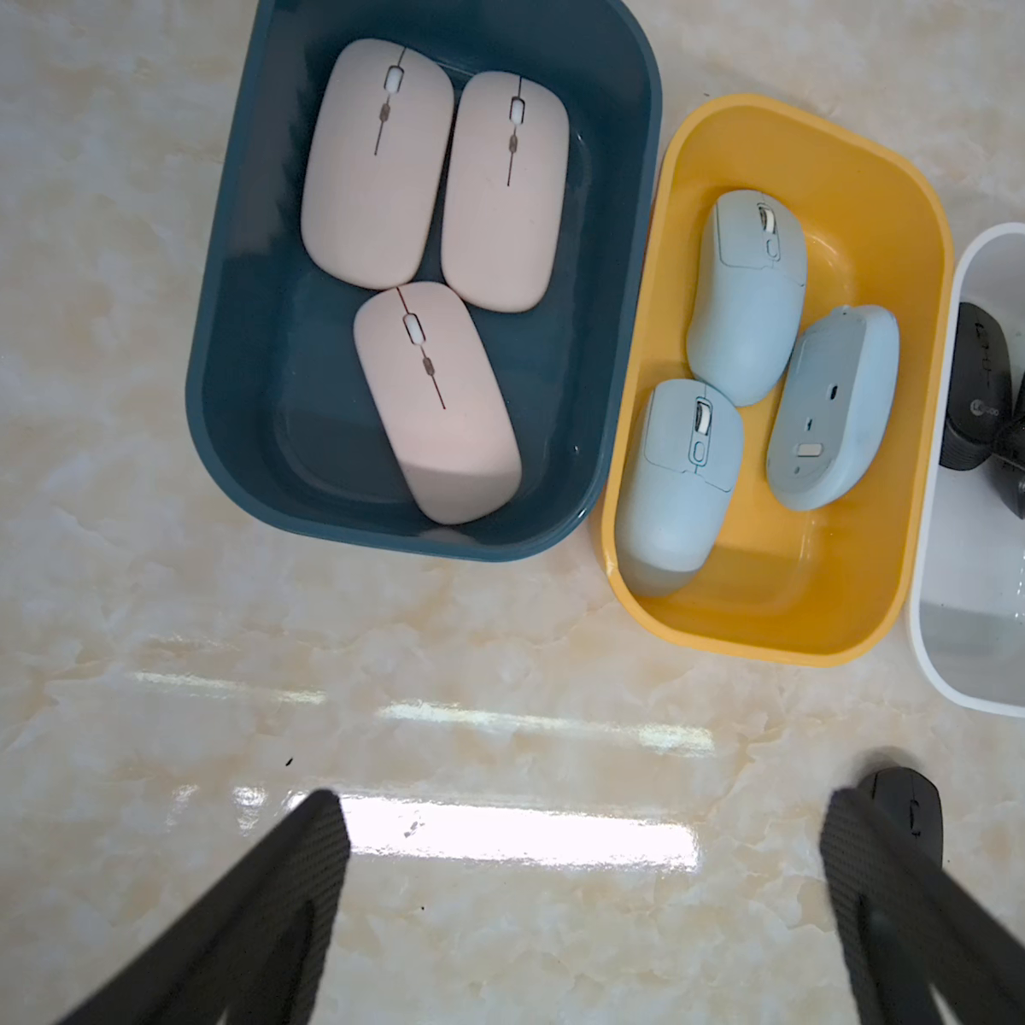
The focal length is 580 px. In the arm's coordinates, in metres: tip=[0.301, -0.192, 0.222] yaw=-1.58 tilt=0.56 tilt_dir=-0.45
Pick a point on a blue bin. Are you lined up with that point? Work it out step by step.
Blue bin: pixel (291, 442)
Spot straight below the gripper: (482, 620)
Gap right in the image ~ -0.091 m
Gap up in the image ~ 0.083 m
Image right, in the arm's axes = (cos(yaw), sin(yaw)) = (cos(-1.58), sin(-1.58)) = (-0.009, -1.000)
Image up, in the arm's axes = (-sin(yaw), cos(yaw)) = (1.000, -0.009)
Move = gap right * image right + gap up * image up = -0.091 * (-0.009, -1.000) + 0.083 * (1.000, -0.009) = (0.084, 0.090) m
Target = tip + move = (0.301, -0.192) + (0.084, 0.090) = (0.385, -0.102) m
Length of the move = sqrt(0.084**2 + 0.090**2) = 0.123 m
Lined up (within 0.02 m)? 0.123 >= 0.02, so no
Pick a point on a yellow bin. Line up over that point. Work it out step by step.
Yellow bin: pixel (798, 588)
Spot straight below the gripper: (482, 620)
Gap right in the image ~ 0.182 m
Gap up in the image ~ 0.012 m
Image right, in the arm's axes = (cos(yaw), sin(yaw)) = (cos(-1.58), sin(-1.58)) = (-0.009, -1.000)
Image up, in the arm's axes = (-sin(yaw), cos(yaw)) = (1.000, -0.009)
Move = gap right * image right + gap up * image up = 0.182 * (-0.009, -1.000) + 0.012 * (1.000, -0.009) = (0.010, -0.182) m
Target = tip + move = (0.301, -0.192) + (0.010, -0.182) = (0.311, -0.374) m
Length of the move = sqrt(0.010**2 + (-0.182)**2) = 0.182 m
Already lined up (within 0.02 m)? 0.182 >= 0.02, so no
